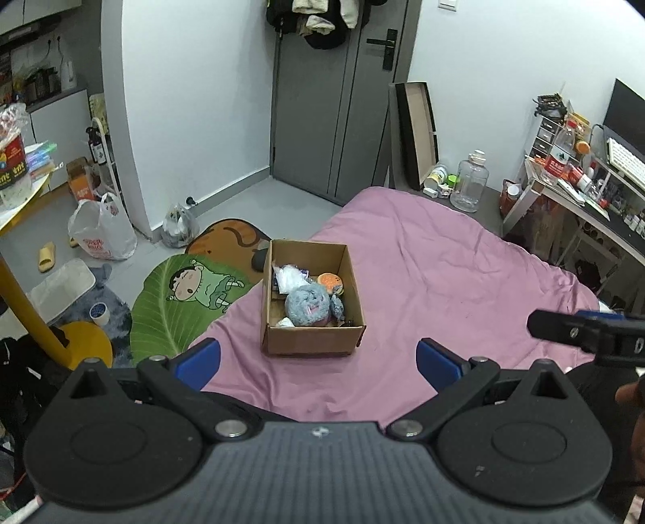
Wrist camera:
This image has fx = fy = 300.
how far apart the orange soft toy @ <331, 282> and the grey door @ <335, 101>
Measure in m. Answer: 1.182
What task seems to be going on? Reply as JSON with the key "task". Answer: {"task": "putting items into or taking them out of a box"}
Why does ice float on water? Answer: Ice floats because it is less dense than liquid water.
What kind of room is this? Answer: A cluttered bedroom or studio
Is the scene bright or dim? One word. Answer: Bright
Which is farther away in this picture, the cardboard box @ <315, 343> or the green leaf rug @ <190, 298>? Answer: green leaf rug
